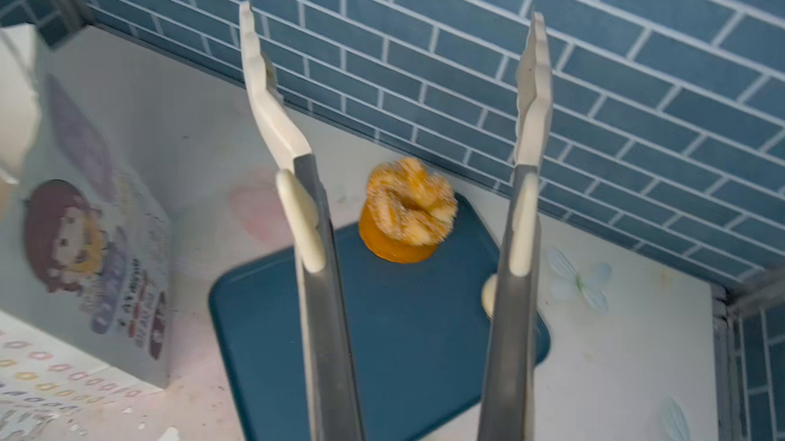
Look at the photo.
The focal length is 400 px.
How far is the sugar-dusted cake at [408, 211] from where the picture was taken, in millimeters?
504mm
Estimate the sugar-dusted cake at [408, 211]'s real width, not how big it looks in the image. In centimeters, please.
11.2cm
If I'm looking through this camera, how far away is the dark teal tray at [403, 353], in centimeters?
50.2cm
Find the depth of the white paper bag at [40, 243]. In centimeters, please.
27.5cm
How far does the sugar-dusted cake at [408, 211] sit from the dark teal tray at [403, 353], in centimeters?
16.6cm
